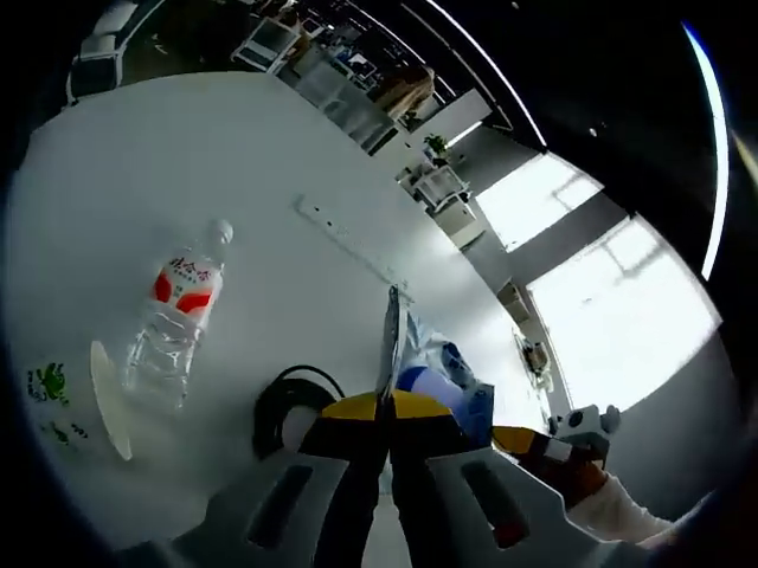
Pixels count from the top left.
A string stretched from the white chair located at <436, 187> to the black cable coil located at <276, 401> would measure 3.347 m.
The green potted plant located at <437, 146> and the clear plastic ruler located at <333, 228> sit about 3.546 m from each other.
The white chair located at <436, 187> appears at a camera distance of 3.147 m.
